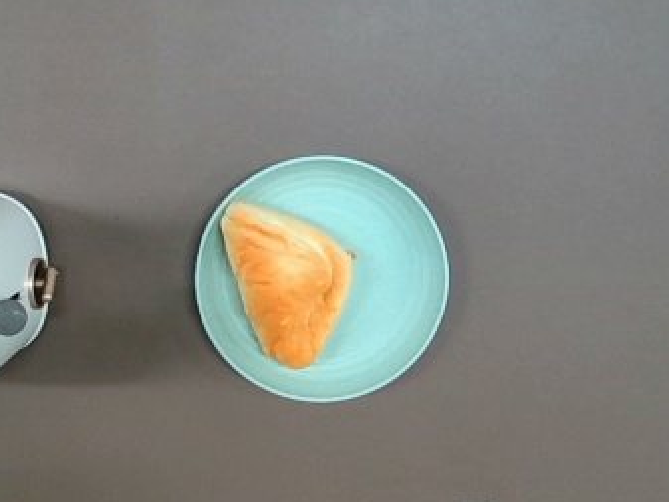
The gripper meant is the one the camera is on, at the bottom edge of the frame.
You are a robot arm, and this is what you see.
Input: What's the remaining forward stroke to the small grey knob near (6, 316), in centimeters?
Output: Roughly 32.1 cm
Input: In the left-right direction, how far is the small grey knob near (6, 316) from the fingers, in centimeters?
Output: 16.7 cm left
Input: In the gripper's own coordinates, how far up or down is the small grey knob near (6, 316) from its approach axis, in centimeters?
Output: 3.7 cm down
